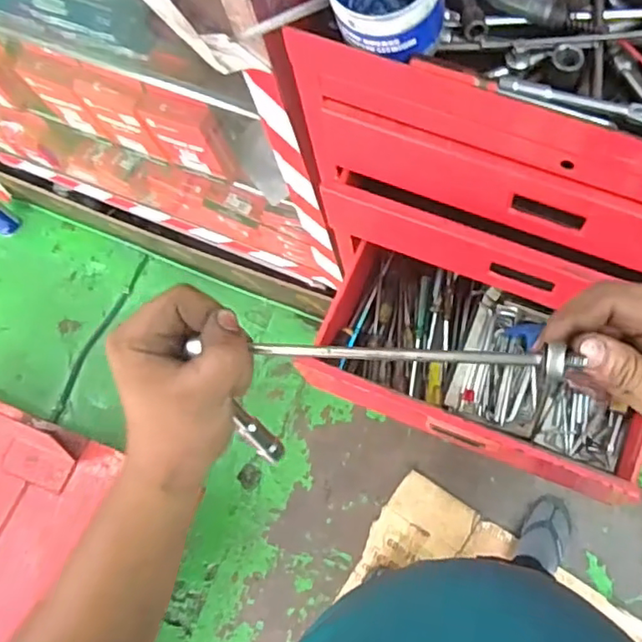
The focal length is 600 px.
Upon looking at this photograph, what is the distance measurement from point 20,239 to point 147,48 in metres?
1.16

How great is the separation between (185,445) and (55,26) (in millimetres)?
766

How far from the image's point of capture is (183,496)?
1.203 feet

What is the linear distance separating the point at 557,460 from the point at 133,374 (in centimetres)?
64.4

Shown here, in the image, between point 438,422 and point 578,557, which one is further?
point 578,557

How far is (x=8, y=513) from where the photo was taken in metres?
1.38

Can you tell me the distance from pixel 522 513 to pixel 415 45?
1131 mm

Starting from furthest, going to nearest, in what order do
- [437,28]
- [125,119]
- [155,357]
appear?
[125,119] > [437,28] > [155,357]

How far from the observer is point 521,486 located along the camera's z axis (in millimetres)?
1349

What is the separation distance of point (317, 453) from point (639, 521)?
0.76m

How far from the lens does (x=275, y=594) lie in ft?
4.50

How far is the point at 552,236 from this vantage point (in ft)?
2.16

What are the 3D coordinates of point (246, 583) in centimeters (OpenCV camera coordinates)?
(-16.3, 60.2, 138.5)

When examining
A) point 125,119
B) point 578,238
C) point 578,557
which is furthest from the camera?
point 578,557

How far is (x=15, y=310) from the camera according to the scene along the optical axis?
5.710ft

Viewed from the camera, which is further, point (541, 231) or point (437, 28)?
point (541, 231)

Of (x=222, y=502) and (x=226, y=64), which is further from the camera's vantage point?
(x=222, y=502)

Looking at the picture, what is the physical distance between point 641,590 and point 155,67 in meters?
1.39

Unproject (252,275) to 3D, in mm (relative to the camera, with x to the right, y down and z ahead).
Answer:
(-160, -110, 1518)

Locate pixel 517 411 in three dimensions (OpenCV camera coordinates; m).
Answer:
(0.333, 0.153, 0.968)

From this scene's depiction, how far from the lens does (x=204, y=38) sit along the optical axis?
65.3 centimetres

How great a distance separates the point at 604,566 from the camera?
1277 mm

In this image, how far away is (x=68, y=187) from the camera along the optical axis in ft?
5.15
